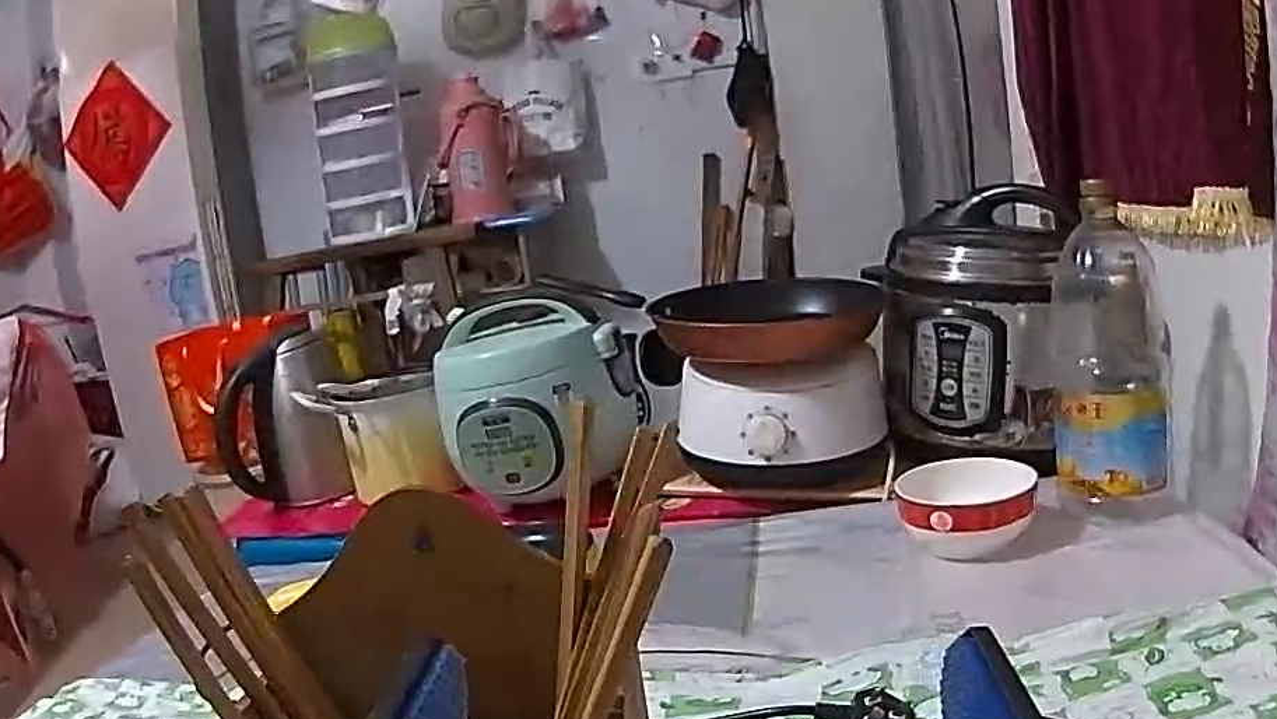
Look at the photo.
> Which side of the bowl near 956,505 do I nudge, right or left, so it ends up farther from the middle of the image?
left
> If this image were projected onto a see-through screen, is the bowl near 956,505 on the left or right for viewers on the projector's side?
right
